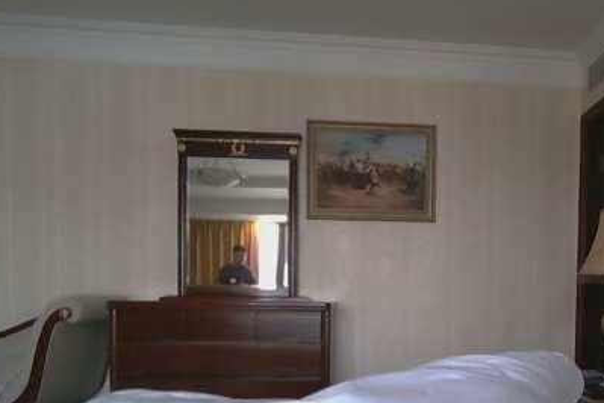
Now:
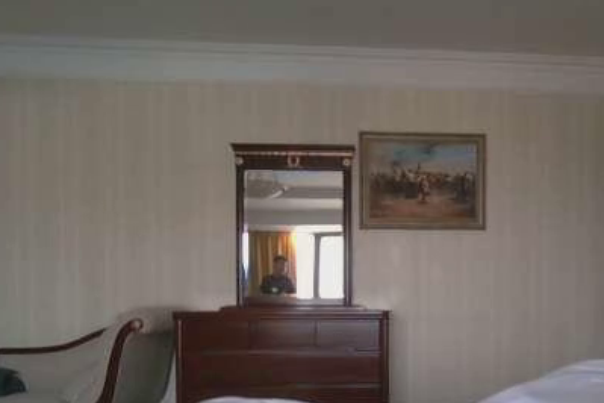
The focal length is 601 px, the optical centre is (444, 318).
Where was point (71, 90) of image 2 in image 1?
[5, 69]
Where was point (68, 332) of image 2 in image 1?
[2, 321]
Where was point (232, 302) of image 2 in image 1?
[173, 292]
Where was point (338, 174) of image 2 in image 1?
[284, 163]
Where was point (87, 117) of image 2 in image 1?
[21, 98]
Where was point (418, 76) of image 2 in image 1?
[368, 65]
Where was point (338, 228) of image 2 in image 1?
[284, 218]
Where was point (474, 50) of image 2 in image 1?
[425, 40]
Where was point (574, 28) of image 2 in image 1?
[523, 19]
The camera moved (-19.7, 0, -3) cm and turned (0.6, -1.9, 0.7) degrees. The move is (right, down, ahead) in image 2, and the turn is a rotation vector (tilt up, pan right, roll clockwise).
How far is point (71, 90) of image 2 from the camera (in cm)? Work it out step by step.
Same point in image 1: (5, 69)
Lens distortion: small
Corrected for the turn = (5, 69) rotated by (-0.6, 1.9, -0.7) degrees = (34, 87)
Shift in x = 34 - 71 = -37 px
Pixels from centre = 34 - 444 = -410 px
Depth = (focal length * move right - pixels from centre * move ahead) / shift = (601 * (-19.7) - (-410) * (-3)) / (-37) = (-11839.7 - 1230) / (-37) = -13069.7 / (-37) = 353.2 cm
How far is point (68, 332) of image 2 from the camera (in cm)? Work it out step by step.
Same point in image 1: (2, 321)
Lens distortion: small
Corrected for the turn = (2, 321) rotated by (-0.6, 1.9, -0.7) degrees = (32, 332)
Shift in x = 32 - 68 = -36 px
Pixels from centre = 32 - 444 = -412 px
Depth = (focal length * move right - pixels from centre * move ahead) / shift = (601 * (-19.7) - (-412) * (-3)) / (-36) = (-11839.7 - 1236) / (-36) = -13075.7 / (-36) = 363.2 cm
